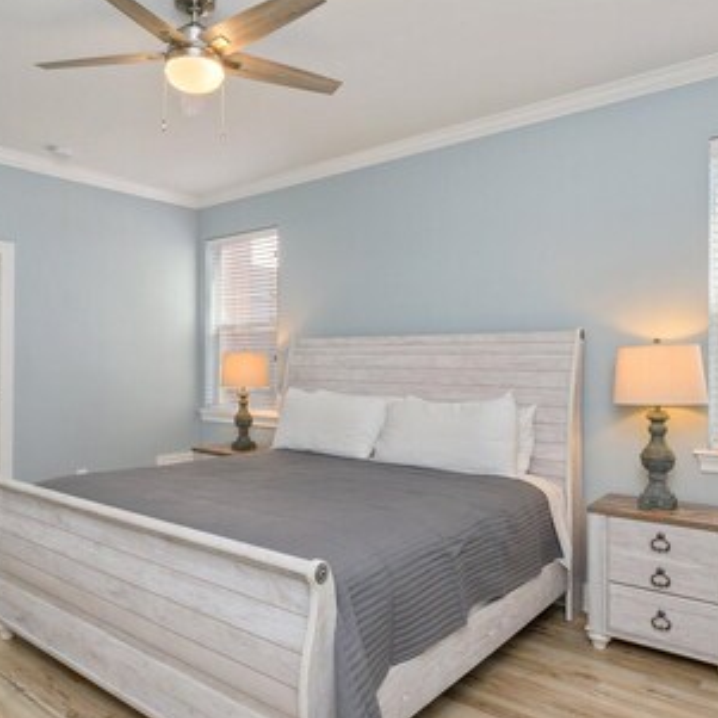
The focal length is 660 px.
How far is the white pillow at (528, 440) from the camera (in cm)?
343.8
